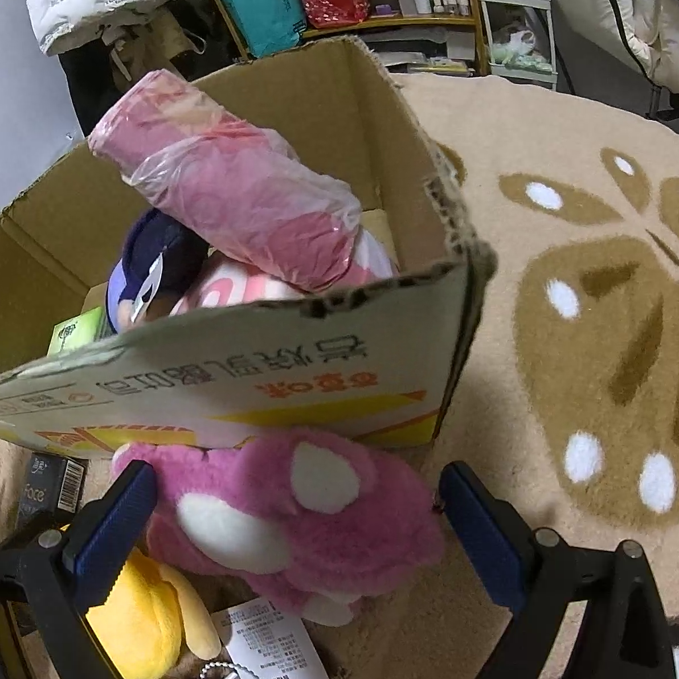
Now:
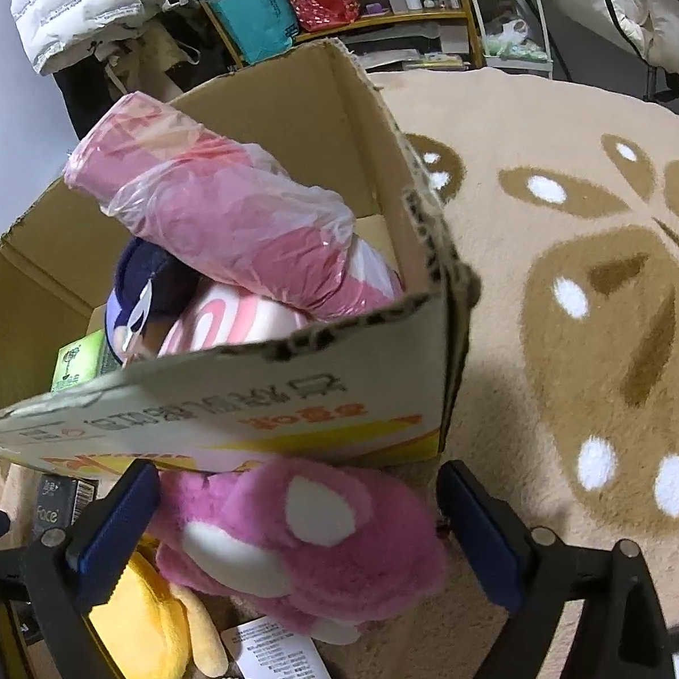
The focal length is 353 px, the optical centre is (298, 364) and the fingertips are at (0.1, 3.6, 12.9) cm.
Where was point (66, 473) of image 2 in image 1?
[58, 451]
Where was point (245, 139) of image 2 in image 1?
[263, 124]
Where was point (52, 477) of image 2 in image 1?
[41, 455]
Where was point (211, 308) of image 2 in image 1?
[218, 286]
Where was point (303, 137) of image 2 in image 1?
[313, 129]
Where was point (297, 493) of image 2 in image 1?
[302, 458]
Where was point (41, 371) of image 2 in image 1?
[35, 347]
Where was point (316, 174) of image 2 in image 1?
[326, 164]
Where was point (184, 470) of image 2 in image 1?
[184, 445]
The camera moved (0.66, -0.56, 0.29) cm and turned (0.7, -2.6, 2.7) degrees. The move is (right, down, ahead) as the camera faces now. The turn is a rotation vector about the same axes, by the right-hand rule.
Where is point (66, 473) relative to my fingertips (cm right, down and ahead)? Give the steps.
Same point in image 1: (58, 451)
Lens distortion: large, but it has little effect on this depth
With the camera's turn undone = (58, 451) rotated by (-0.7, 2.6, -2.7) degrees = (84, 464)
Shift in x = 84 − 66 = 18 px
Pixels from centre = 84 − 298 = -214 px
Depth = (focal length × move right − pixels from centre × move ahead) ÷ shift = (353 × 0.66 − (-214) × 0.29) ÷ 18 = (232.98 − (-62.06)) ÷ 18 = 295.04 ÷ 18 = 16.4 cm
Right of the camera ≈ -13.4 cm
Down from the camera ≈ 6.3 cm
From the fingertips = (right, down, depth) − fingertips = (-13.4, 6.3, 16.4) − (0.1, 3.6, 12.9) = (-13.5, 2.7, 3.5) cm
Would closing now pinch that exact spot? no
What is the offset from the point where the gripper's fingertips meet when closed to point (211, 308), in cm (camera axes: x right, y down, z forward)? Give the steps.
Same point in image 1: (218, 286)
Lens distortion: small
With the camera's turn undone = (218, 286) rotated by (-0.7, 2.6, -2.7) degrees = (231, 295)
Shift in x = 231 − 211 = 20 px
Pixels from centre = 231 − 298 = -67 px
Depth = (focal length × move right − pixels from centre × move ahead) ÷ shift = (353 × 0.66 − (-67) × 0.29) ÷ 20 = (232.98 − (-19.43)) ÷ 20 = 252.41 ÷ 20 = 12.6 cm
Right of the camera = (x − centre x) × depth ÷ focal length = (211 − 298) × 12.6 ÷ 353 = -3.1 cm
Down from the camera = (y − centre y) × depth ÷ focal length = (308 − 364) × 12.6 ÷ 353 = -2.0 cm
From the fingertips = (right, down, depth) − fingertips = (-3.1, -2.0, 12.6) − (0.1, 3.6, 12.9) = (-3.2, -5.6, -0.3) cm
Would closing now pinch that exact spot? no
